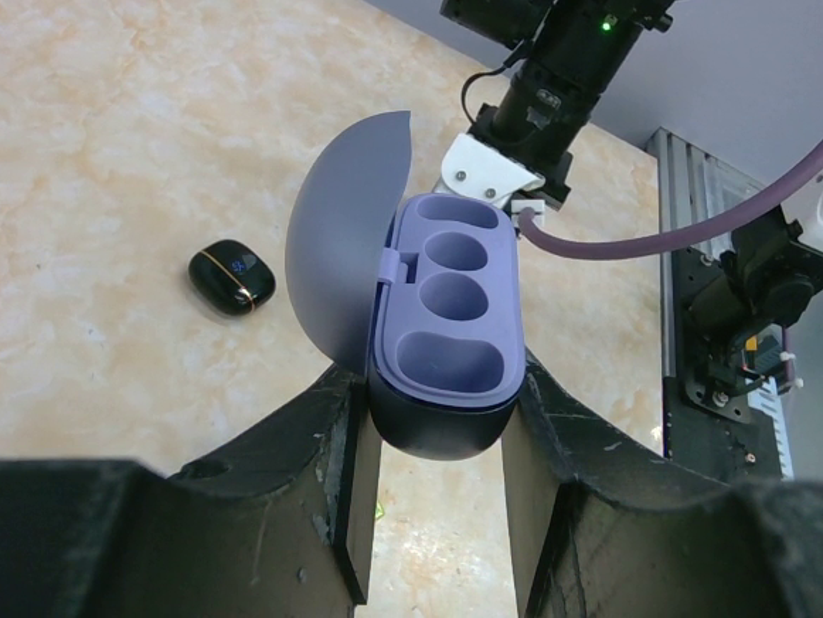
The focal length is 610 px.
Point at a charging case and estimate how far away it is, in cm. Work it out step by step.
Position in the image: (401, 270)
Edge pixels: (319, 156), (509, 414)
Span in the image = √((509 - 319)² + (414 - 156)²) = 320 px
Physical span ≈ 5.9 cm
Depth = focal length × physical span / span in the image = 610 × 5.9 / 320 = 11.2 cm
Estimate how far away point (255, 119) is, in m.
0.518
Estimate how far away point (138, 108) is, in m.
0.475
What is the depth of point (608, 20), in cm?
35.7
